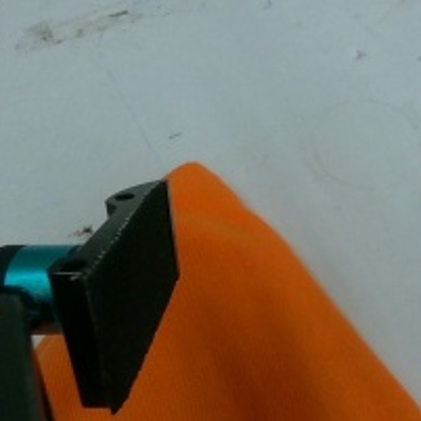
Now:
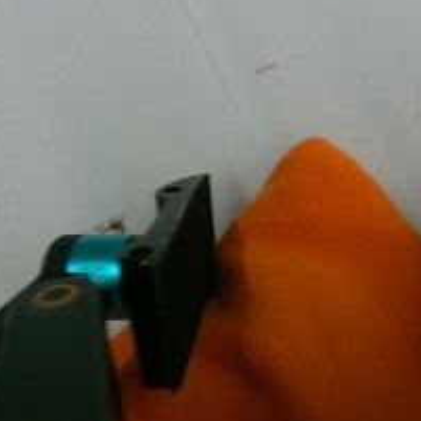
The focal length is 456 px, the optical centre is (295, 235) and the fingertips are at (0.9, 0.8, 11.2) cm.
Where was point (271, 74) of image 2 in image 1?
[178, 139]
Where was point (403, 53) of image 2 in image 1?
[256, 120]
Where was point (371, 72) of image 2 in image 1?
[238, 132]
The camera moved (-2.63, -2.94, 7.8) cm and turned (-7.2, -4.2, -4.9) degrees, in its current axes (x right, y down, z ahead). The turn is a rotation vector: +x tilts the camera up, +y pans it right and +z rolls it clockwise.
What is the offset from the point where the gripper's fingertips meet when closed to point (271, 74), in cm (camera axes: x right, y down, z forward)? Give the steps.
Match in image 1: (178, 139)
Lens distortion: small
Without the rotation = (178, 139) rotated by (7.2, 4.2, 4.9) degrees = (221, 71)
Shift in x = 221 - 271 = -50 px
Pixels from centre = 221 - 295 = -74 px
Depth = (focal length * move right - pixels from centre * move ahead) / shift = (456 * (-2.63) - (-74) * 7.8) / (-50) = (-1199.28 - (-577.2)) / (-50) = -622.08 / (-50) = 12.4 cm
Right of the camera = (x - centre x) * depth / focal length = (271 - 295) * 12.4 / 456 = -0.7 cm
Down from the camera = (y - centre y) * depth / focal length = (74 - 235) * 12.4 / 456 = -4.4 cm
Offset = (right, down, depth) - fingertips = (-0.7, -4.4, 12.4) - (0.9, 0.8, 11.2) = (-1.6, -5.2, 1.2) cm
Between the fingers? no
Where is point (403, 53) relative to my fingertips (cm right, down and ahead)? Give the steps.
Match in image 1: (256, 120)
Lens distortion: small
Without the rotation = (256, 120) rotated by (7.2, 4.2, 4.9) degrees = (301, 56)
Shift in x = 301 - 403 = -102 px
Pixels from centre = 301 - 295 = 6 px
Depth = (focal length * move right - pixels from centre * move ahead) / shift = (456 * (-2.63) - 6 * 7.8) / (-102) = (-1199.28 - 46.8) / (-102) = -1246.08 / (-102) = 12.2 cm
Right of the camera = (x - centre x) * depth / focal length = (403 - 295) * 12.2 / 456 = 2.9 cm
Down from the camera = (y - centre y) * depth / focal length = (53 - 235) * 12.2 / 456 = -4.9 cm
Offset = (right, down, depth) - fingertips = (2.9, -4.9, 12.2) - (0.9, 0.8, 11.2) = (2.0, -5.7, 1.0) cm
Between the fingers? no
